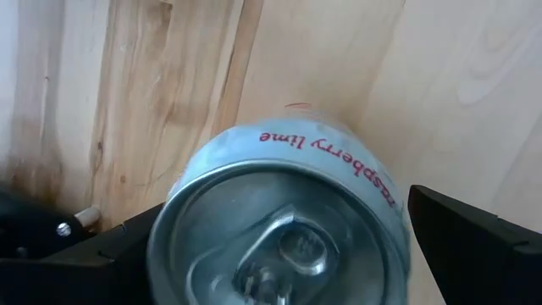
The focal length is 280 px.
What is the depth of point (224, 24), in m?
0.168
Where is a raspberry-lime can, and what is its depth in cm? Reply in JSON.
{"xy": [284, 221], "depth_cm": 6.8}
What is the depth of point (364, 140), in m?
0.169
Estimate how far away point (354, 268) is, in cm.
7.2
